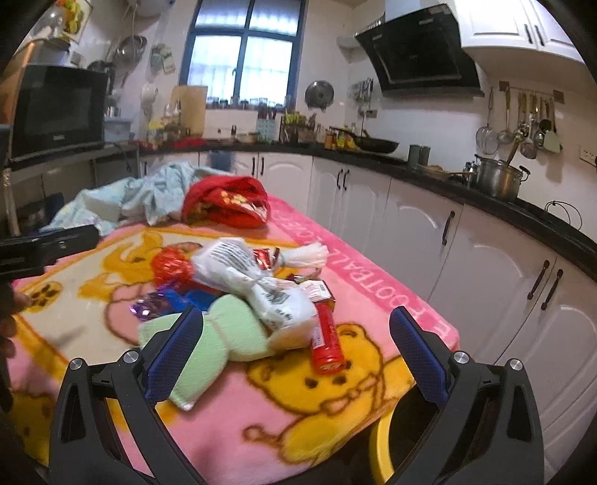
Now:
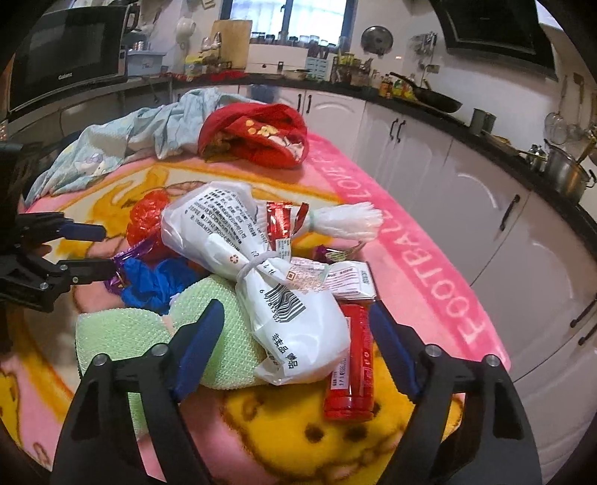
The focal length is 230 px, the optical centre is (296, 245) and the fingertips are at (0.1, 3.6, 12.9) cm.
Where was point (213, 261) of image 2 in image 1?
[231, 282]
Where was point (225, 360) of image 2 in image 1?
[245, 341]
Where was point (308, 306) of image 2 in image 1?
[291, 295]
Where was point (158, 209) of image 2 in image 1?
[176, 259]
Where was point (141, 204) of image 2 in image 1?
[162, 255]
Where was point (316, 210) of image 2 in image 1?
[284, 252]
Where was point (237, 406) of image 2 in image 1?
[257, 374]
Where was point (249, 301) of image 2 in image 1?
[256, 300]
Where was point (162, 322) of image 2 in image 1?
[207, 318]
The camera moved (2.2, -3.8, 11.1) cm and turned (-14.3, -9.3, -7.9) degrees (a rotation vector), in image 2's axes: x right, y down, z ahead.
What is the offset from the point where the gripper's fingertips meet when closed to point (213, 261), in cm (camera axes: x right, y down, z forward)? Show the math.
Match in image 1: (231, 282)
Lens distortion: small
Without the rotation = (231, 282) rotated by (14.3, 9.3, 7.9) degrees = (270, 218)
Shift in x = 270 - 213 = 57 px
Pixels from centre = 270 - 296 = -26 px
Depth = (focal length × move right - pixels from centre × move ahead) / shift = (230 × 2.2 - (-26) × 11.1) / 57 = (506 - (-288.6)) / 57 = 794.6 / 57 = 13.9 cm
Right of the camera ≈ -5.3 cm
Down from the camera ≈ 1.1 cm
From the fingertips = (right, down, depth) - fingertips = (-5.3, 1.1, 13.9) - (0.1, 3.6, 12.9) = (-5.4, -2.5, 1.0) cm
Would closing now pinch that exact spot? no
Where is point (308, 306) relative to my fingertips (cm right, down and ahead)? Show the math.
Match in image 1: (291, 295)
Lens distortion: small
Without the rotation = (291, 295) rotated by (14.3, 9.3, 7.9) degrees = (325, 238)
Shift in y = 238 - 306 = -68 px
Pixels from centre = 238 - 245 = -7 px
Depth = (focal length × move down - pixels from centre × move ahead) / shift = (230 × (-3.8) - (-7) × 11.1) / (-68) = (-874 - (-77.7)) / (-68) = -796.3 / (-68) = 11.7 cm
Right of the camera = (x - centre x) × depth / focal length = (308 - 296) × 11.7 / 230 = 0.6 cm
Down from the camera = (y - centre y) × depth / focal length = (306 - 245) × 11.7 / 230 = 3.1 cm
From the fingertips = (right, down, depth) - fingertips = (0.6, 3.1, 11.7) - (0.1, 3.6, 12.9) = (0.5, -0.5, -1.2) cm
Would closing now pinch that exact spot? yes
